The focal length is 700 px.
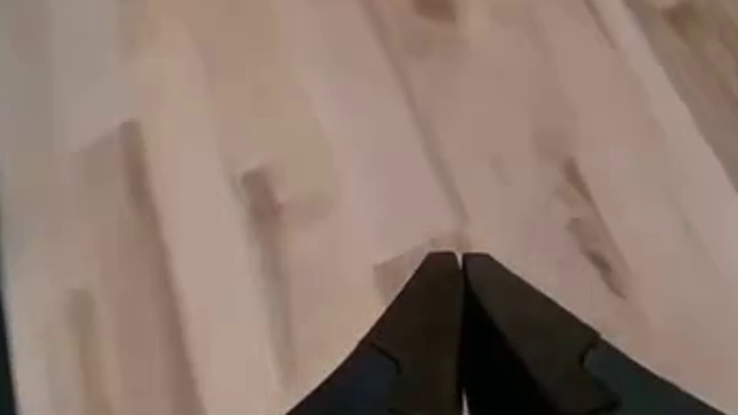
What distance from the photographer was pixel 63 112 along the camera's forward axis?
1.191 ft

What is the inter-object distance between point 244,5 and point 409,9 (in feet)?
0.284

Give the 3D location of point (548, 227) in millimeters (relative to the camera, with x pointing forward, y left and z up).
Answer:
(253, -66, -7)

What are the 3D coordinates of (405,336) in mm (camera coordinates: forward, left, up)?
(77, -4, -14)

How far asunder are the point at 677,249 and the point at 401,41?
0.456 feet

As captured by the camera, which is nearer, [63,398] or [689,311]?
[689,311]

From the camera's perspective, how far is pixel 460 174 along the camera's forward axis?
0.271m

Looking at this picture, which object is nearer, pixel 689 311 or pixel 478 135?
pixel 689 311

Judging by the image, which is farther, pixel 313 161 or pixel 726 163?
pixel 313 161

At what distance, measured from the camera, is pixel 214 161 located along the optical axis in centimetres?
31.8

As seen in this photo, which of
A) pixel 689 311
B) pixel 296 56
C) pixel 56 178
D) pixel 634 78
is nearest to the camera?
pixel 689 311

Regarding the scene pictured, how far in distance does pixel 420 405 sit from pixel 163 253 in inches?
10.74

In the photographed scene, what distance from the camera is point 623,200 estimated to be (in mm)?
245

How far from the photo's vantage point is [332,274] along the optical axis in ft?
0.927

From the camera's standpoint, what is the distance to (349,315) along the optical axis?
0.905 ft

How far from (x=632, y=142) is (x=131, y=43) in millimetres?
250

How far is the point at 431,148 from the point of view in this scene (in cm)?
27.8

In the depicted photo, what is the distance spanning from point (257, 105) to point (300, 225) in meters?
0.062

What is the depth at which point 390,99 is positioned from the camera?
0.953 ft

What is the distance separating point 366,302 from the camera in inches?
10.80

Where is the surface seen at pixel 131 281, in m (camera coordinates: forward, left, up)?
(0.321, 0.107, -0.033)

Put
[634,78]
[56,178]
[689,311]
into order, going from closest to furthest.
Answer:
[689,311] → [634,78] → [56,178]

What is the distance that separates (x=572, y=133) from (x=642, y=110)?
27mm
